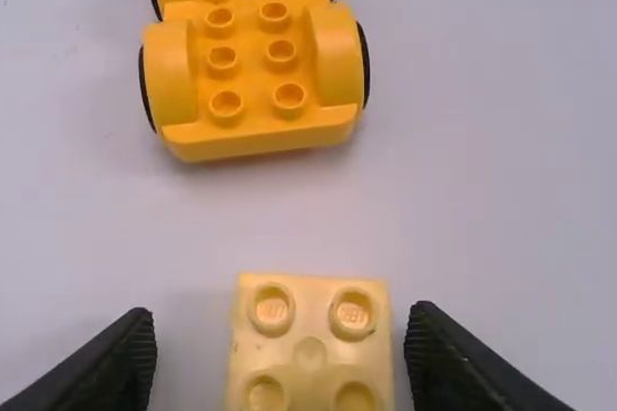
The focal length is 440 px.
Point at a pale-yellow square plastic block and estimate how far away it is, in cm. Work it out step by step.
Position in the image: (310, 373)
Edges: (231, 353), (392, 353)
Span in the image = 392 - 231 = 161 px
Physical span ~ 3.1 cm
Distance = focal length * physical span / span in the image = 440 * 3.1 / 161 = 8.5 cm
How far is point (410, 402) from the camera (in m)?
0.097
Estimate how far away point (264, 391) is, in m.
0.081
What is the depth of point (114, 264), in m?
0.115
